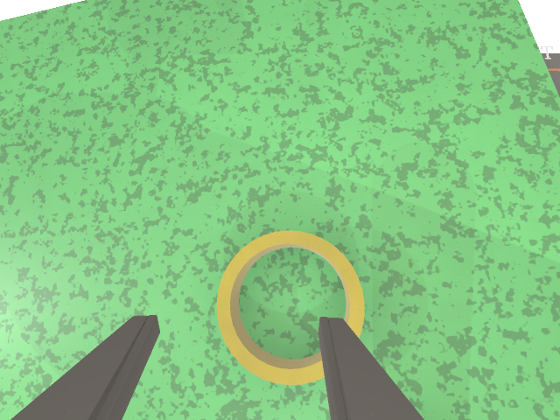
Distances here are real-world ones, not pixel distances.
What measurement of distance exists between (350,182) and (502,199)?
106mm

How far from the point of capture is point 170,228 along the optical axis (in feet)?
0.790

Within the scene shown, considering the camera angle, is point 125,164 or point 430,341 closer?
point 430,341

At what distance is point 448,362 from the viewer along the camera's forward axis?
201mm

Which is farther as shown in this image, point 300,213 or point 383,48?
point 383,48

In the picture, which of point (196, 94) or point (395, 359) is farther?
point (196, 94)

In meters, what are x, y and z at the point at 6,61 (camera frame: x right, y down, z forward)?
(-0.259, -0.141, 0.294)

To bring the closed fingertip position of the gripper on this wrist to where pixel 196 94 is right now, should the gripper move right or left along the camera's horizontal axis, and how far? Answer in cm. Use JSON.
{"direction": "left", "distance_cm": 6.0}

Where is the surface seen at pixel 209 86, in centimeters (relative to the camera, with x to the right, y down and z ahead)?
(-6.0, -10.5, 26.4)

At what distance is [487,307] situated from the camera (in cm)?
20.5

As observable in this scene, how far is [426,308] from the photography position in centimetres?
20.9

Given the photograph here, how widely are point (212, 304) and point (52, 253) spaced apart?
0.138 metres

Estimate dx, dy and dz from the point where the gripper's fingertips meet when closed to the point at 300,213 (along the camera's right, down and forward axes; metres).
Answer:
(0.027, -0.029, 0.144)

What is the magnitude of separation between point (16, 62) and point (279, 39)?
250 mm

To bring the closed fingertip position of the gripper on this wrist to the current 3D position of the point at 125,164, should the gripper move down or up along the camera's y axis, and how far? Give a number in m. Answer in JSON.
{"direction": "up", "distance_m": 0.070}

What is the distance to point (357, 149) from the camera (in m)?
0.238

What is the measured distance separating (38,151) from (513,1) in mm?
415

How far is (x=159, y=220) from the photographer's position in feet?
0.798

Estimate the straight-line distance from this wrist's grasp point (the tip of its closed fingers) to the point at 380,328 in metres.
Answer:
0.153

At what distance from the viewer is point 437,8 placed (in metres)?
0.257

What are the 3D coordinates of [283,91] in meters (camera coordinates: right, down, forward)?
(0.003, -0.098, 0.256)

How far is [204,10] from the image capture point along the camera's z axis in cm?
28.2

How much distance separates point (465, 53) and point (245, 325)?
269 millimetres

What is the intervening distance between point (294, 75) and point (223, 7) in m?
0.098

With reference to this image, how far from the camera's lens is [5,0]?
0.315m
